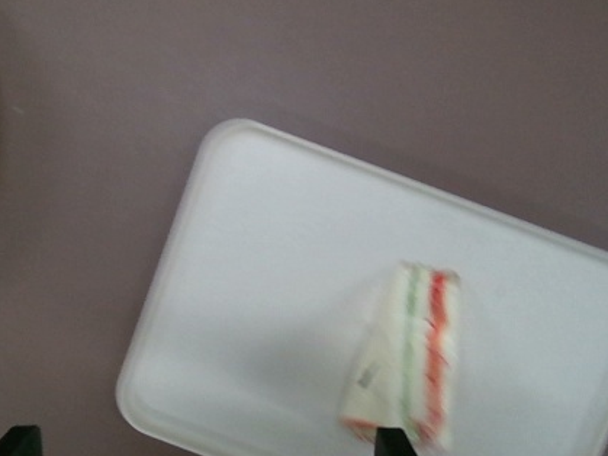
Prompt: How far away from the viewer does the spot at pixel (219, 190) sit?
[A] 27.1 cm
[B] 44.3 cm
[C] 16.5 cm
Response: B

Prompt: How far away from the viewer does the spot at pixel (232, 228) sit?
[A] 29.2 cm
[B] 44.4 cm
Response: B

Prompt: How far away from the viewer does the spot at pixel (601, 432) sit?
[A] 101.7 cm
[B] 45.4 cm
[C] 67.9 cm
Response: B

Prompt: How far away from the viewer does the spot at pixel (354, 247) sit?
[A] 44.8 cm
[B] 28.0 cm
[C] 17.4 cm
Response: A

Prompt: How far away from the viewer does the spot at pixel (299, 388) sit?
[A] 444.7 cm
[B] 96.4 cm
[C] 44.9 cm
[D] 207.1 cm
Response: C

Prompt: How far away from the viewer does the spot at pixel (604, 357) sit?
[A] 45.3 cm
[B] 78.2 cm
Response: A

